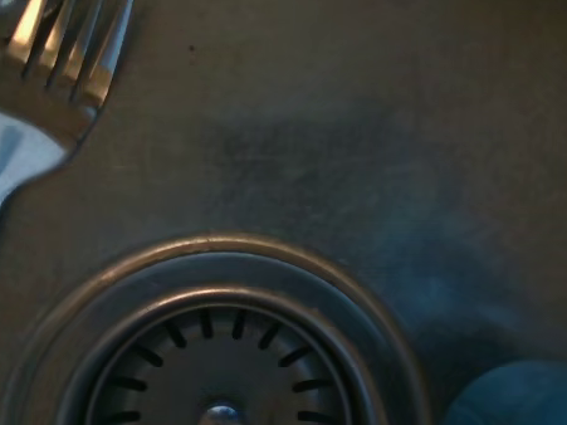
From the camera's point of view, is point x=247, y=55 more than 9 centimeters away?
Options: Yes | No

Yes

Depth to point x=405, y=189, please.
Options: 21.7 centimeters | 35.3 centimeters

21.7 centimeters

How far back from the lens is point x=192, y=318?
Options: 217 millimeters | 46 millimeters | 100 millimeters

217 millimeters

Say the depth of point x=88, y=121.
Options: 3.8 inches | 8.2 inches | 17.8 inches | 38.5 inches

8.2 inches

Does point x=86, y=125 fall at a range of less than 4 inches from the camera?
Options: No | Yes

No

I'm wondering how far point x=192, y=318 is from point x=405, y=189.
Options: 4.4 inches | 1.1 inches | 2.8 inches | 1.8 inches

2.8 inches

